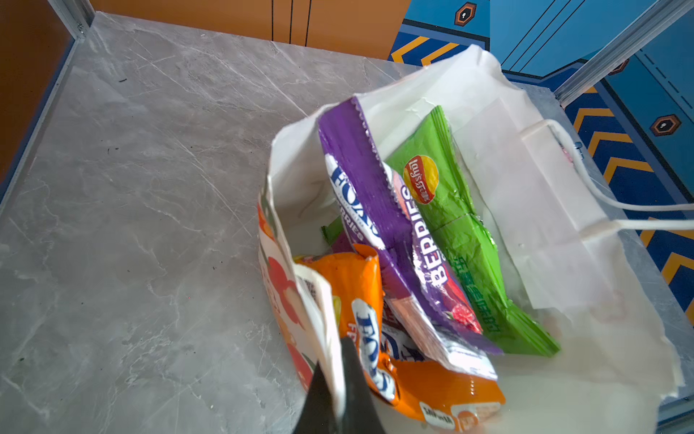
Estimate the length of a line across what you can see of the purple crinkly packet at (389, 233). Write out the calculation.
Real span ~ 12.2 cm
Endpoints: (322, 115), (469, 373)
Apparent span = sqrt((469 - 322)**2 + (373 - 115)**2) = 297 px
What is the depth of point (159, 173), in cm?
35.1
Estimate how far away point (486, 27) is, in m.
0.567
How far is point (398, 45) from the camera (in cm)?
58.1
